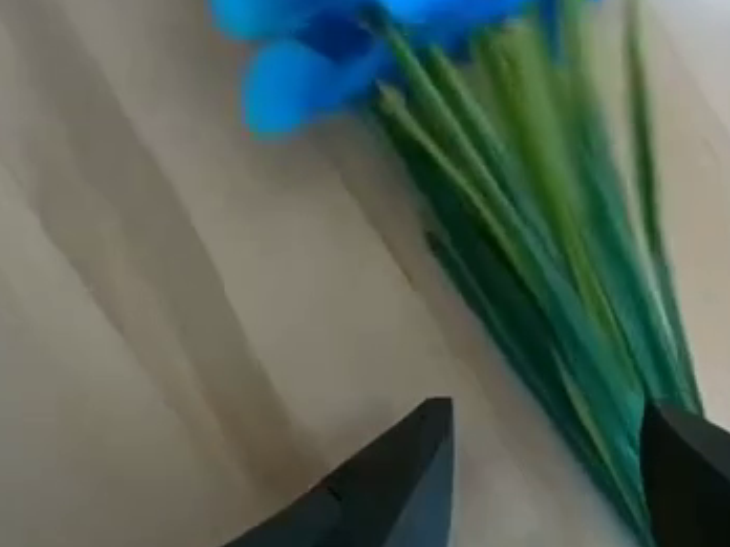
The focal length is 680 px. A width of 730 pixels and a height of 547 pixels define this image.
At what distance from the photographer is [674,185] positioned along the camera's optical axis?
14.9 centimetres

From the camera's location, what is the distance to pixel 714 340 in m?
0.143

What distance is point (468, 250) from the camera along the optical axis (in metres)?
0.127

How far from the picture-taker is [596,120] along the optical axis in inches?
5.36

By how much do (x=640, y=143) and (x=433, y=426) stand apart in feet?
0.296

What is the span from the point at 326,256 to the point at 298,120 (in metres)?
0.024

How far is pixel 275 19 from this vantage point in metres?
0.120

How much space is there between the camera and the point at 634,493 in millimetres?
123

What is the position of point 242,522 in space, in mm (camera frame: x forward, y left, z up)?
(66, 11, -24)

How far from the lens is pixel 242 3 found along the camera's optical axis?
0.119 metres

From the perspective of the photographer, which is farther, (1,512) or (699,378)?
(699,378)

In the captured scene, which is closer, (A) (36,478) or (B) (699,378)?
(A) (36,478)

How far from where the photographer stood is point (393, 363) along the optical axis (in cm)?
12.5

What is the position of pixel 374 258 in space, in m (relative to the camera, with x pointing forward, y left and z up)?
(0.128, -0.002, 0.003)

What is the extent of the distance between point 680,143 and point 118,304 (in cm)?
12.4

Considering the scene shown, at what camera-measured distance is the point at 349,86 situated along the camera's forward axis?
0.123m

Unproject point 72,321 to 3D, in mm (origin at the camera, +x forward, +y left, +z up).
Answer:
(115, 45, -8)

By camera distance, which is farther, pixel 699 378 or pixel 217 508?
pixel 699 378

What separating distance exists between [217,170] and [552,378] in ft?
0.234

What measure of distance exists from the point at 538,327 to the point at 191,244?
0.207 ft

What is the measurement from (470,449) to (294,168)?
2.39 inches
